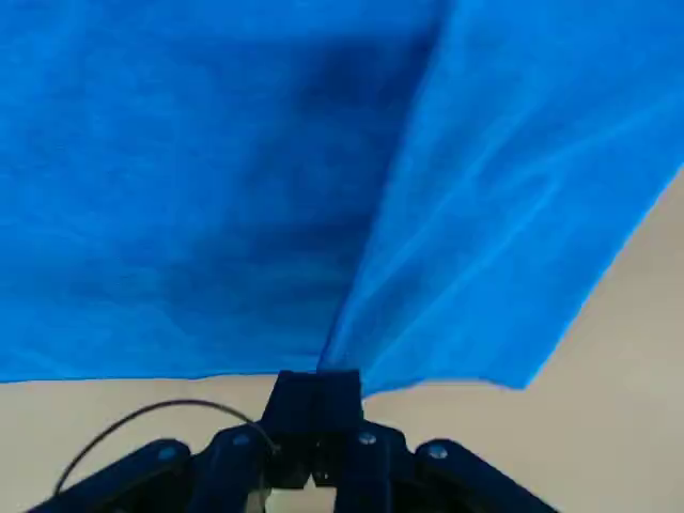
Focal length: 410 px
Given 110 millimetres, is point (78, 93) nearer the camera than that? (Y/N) N
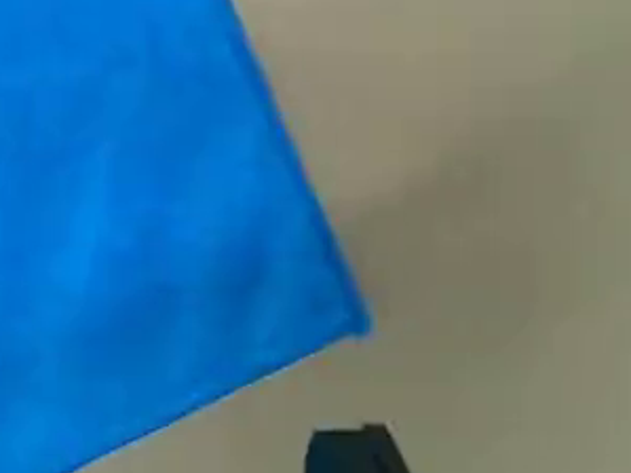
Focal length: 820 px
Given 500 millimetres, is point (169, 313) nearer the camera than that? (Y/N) Y
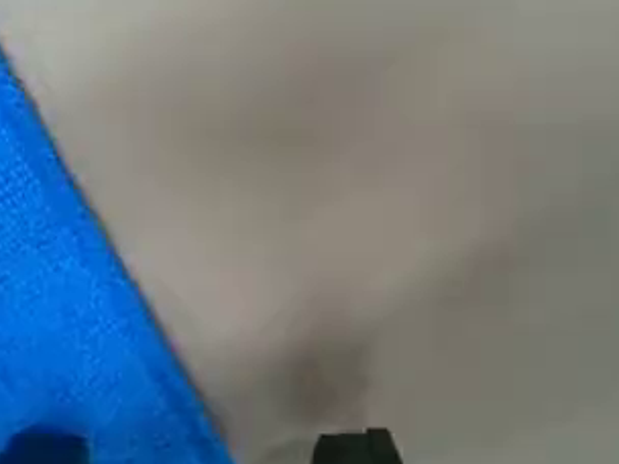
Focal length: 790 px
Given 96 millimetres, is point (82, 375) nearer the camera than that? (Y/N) N
